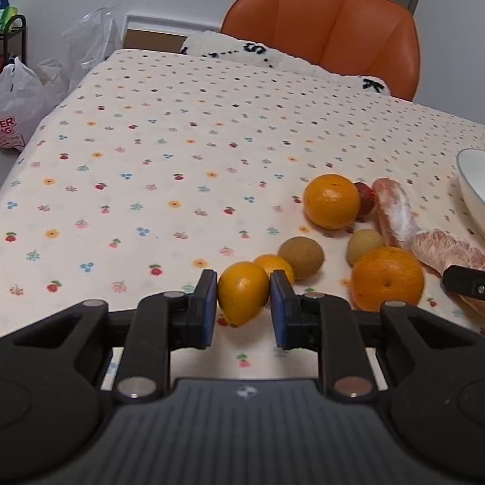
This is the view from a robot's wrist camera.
Is the breadth of the orange at (x=330, y=198) smaller than 2 centimeters? (yes/no)
=> no
Give me the range from the camera to the orange at (x=330, y=198). Measure in centimeters. Just the number.
=> 24.3
